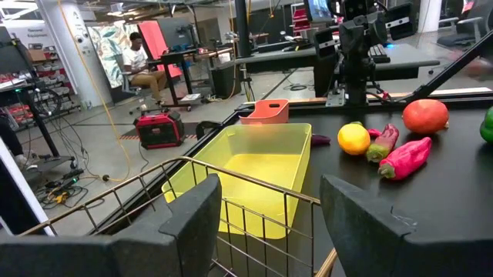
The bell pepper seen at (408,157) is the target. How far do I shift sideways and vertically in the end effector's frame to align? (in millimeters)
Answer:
Right: 245 millimeters, down: 104 millimeters.
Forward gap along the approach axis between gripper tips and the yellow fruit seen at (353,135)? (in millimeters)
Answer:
340 millimeters.
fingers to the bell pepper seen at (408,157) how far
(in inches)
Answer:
14.8 inches.
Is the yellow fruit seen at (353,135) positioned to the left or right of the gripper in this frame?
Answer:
Right.
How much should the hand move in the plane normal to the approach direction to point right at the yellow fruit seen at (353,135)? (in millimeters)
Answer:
Right: 182 millimeters, down: 93 millimeters.
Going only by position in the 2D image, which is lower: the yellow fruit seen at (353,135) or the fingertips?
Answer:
The fingertips.
